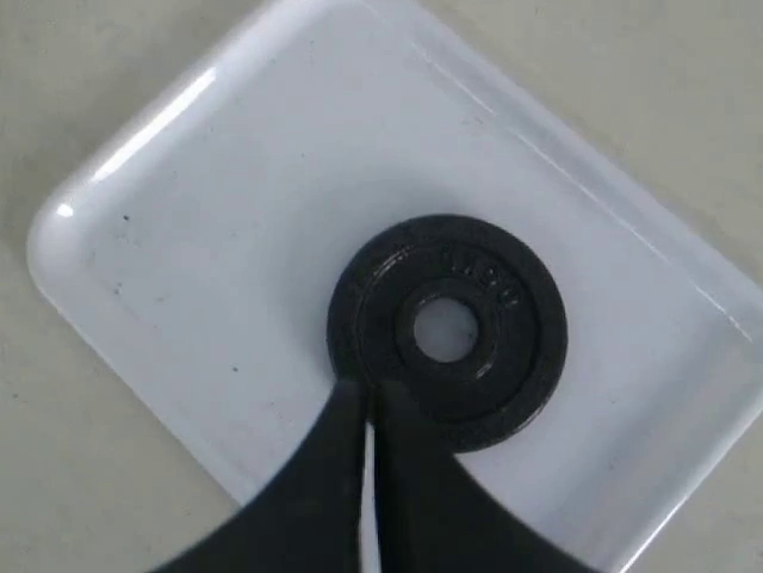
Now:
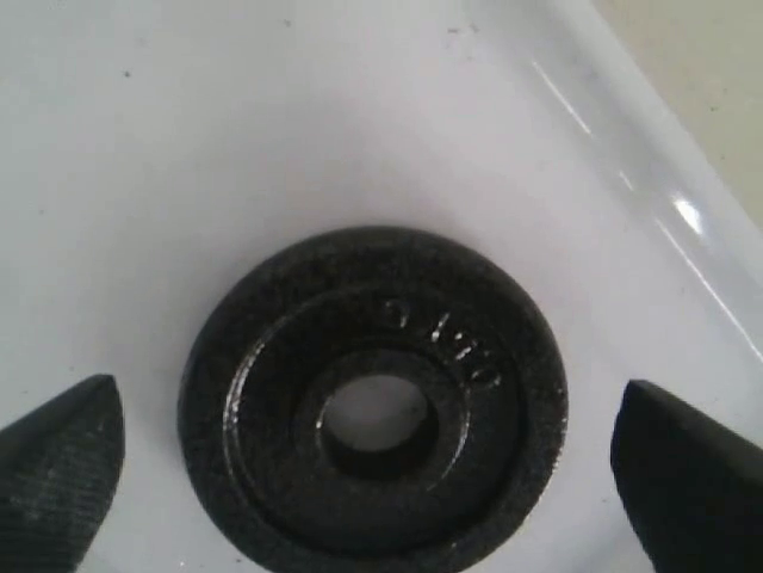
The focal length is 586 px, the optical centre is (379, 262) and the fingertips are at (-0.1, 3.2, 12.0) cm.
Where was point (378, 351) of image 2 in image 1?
[442, 279]
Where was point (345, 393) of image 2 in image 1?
[426, 320]
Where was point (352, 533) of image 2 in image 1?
[437, 404]
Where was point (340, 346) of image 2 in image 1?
[420, 280]
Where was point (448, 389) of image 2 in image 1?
[487, 301]
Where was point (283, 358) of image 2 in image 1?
[386, 291]
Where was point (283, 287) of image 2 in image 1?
[386, 243]
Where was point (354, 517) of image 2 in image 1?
[437, 393]
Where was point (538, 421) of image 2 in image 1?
[546, 317]
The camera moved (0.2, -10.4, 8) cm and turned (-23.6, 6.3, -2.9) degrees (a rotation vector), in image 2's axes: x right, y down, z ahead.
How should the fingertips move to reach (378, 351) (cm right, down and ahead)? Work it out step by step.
Same point in image 1: (442, 279)
Lens distortion: small
With the camera's turn undone = (442, 279) rotated by (23.6, -6.3, 2.9) degrees = (384, 28)
Shift in y = 28 - 351 = -323 px
Pixels from centre = 28 - 262 = -234 px
Depth = (focal length * move down - pixels from centre * move ahead) / shift = (586 * (-10.4) - (-234) * 8) / (-323) = (-6094.4 - (-1872)) / (-323) = -4222.4 / (-323) = 13.1 cm
Right of the camera = (x - centre x) * depth / focal length = (378 - 379) * 13.1 / 586 = 0.0 cm
Down from the camera = (y - centre y) * depth / focal length = (351 - 262) * 13.1 / 586 = 2.0 cm
Offset = (right, down, depth) - fingertips = (0.0, 2.0, 13.1) - (-0.1, 3.2, 12.0) = (0.1, -1.2, 1.1) cm
If I closed now, would that point be between the fingertips? maybe
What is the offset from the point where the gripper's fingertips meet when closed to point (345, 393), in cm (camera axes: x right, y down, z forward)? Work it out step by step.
Same point in image 1: (426, 320)
Lens distortion: small
With the camera's turn undone = (426, 320) rotated by (23.6, -6.3, 2.9) degrees = (364, 73)
Shift in y = 73 - 393 = -320 px
Pixels from centre = 73 - 262 = -189 px
Depth = (focal length * move down - pixels from centre * move ahead) / shift = (586 * (-10.4) - (-189) * 8) / (-320) = (-6094.4 - (-1512)) / (-320) = -4582.4 / (-320) = 14.3 cm
Right of the camera = (x - centre x) * depth / focal length = (345 - 379) * 14.3 / 586 = -0.8 cm
Down from the camera = (y - centre y) * depth / focal length = (393 - 262) * 14.3 / 586 = 3.2 cm
Offset = (right, down, depth) - fingertips = (-0.8, 3.2, 14.3) - (-0.1, 3.2, 12.0) = (-0.7, 0.0, 2.3) cm
If I closed now, would that point be between the fingertips? no
